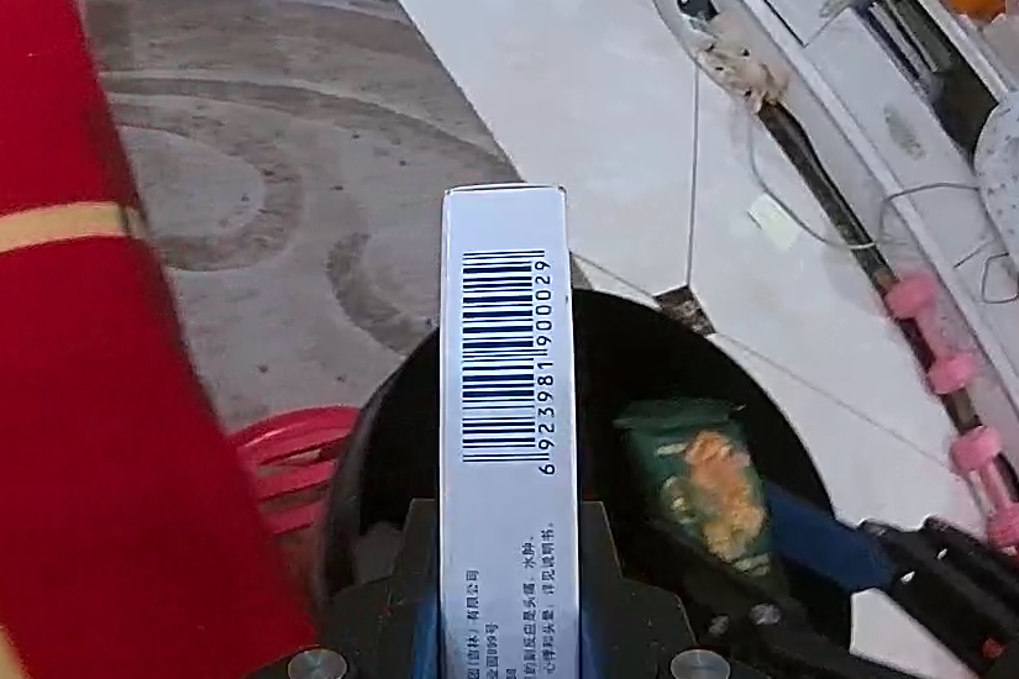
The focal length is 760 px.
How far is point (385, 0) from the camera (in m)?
1.08
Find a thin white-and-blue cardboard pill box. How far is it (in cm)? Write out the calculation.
Location: (508, 526)
Edge pixels: (438, 601), (579, 598)
Size in the image = √((579 - 438)² + (601 - 598)²) = 141 px
Real size ≈ 1.8 cm
Depth = focal length × real size / size in the image = 760 × 1.8 / 141 = 9.7 cm
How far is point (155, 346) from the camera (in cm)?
18.6
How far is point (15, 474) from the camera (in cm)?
14.9
